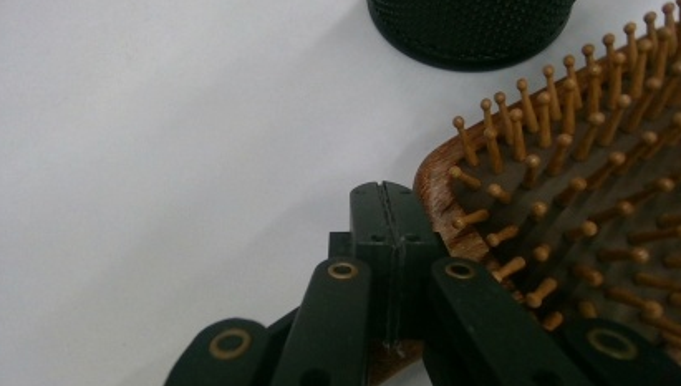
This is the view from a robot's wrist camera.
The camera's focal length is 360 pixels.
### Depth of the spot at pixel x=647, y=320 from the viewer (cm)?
8.5 cm

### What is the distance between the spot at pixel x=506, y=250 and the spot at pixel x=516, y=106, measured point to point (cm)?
4.0 cm

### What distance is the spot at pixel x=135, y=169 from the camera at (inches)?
5.4 in

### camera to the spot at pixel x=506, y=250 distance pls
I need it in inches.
3.7 in

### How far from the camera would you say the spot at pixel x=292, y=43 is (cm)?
15.2 cm

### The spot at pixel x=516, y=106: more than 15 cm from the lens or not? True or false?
false

